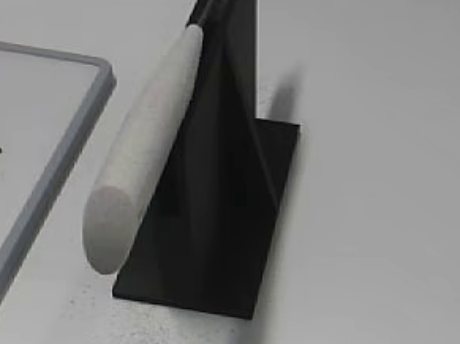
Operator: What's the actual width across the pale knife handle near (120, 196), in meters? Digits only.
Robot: 0.020
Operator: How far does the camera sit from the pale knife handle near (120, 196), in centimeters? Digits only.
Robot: 26.8
